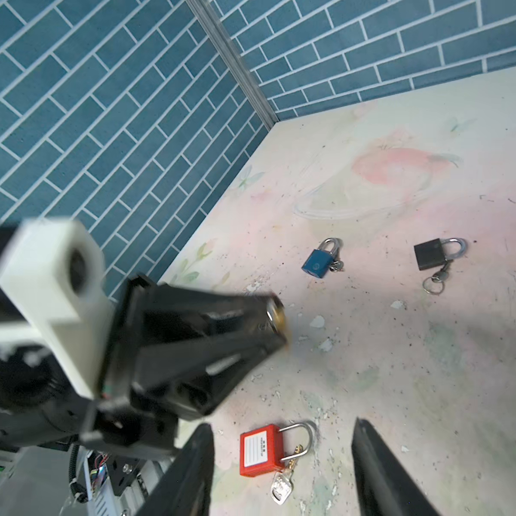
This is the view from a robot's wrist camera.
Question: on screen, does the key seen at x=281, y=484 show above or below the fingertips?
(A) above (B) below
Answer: B

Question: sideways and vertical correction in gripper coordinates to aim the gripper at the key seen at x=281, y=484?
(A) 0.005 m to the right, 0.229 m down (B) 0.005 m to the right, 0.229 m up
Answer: A

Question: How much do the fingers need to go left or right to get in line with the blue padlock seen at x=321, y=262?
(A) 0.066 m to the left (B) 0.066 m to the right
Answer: B

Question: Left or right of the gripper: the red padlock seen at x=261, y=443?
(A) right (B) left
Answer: B

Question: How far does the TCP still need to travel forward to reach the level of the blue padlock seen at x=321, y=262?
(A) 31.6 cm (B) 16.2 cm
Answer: A

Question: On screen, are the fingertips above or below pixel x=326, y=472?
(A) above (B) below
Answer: A

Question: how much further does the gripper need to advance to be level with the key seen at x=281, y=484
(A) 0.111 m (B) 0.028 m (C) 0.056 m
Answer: A

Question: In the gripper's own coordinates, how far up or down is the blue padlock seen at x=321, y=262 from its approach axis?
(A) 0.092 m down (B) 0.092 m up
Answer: A

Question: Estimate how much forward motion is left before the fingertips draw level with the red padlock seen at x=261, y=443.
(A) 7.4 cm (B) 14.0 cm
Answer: B

